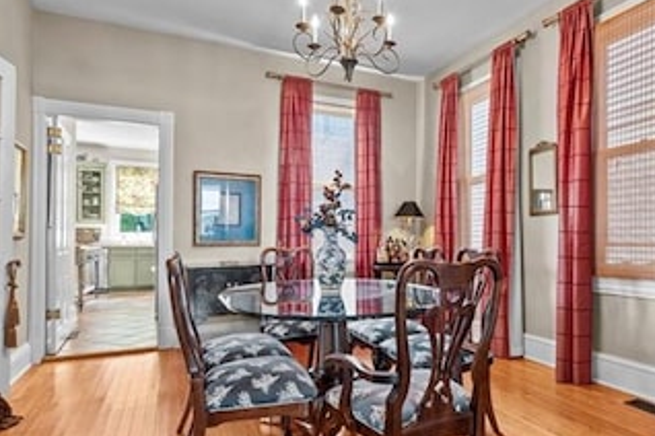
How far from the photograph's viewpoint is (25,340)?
13.5 feet

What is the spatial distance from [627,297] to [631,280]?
12 cm

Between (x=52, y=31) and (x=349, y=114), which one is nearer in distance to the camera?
(x=52, y=31)

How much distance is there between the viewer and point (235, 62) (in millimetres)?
5126

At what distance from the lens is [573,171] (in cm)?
330

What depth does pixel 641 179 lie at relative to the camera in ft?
9.81

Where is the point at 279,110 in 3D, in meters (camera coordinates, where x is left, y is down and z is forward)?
(0.43, -1.07, 5.21)

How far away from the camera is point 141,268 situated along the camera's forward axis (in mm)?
9503

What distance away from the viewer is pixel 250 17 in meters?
4.47

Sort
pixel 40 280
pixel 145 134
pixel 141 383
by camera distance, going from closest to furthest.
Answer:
pixel 141 383 → pixel 40 280 → pixel 145 134

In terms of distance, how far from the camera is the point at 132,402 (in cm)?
320

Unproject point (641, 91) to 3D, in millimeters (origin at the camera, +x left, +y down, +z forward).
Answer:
(-2066, -819, 3012)

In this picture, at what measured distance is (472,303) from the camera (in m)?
1.53

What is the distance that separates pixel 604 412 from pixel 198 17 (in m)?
4.38

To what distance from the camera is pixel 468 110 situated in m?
4.90

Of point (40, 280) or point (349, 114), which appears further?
point (349, 114)

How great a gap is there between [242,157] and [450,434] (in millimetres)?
3970

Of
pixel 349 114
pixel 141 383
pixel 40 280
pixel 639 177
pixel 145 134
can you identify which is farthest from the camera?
pixel 145 134

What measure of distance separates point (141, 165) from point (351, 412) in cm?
906

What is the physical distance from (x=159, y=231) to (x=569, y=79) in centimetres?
372

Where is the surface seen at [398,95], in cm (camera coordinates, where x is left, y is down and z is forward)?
(-87, -137, 565)

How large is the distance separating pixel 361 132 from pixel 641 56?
287 cm

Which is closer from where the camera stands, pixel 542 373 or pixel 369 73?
pixel 542 373
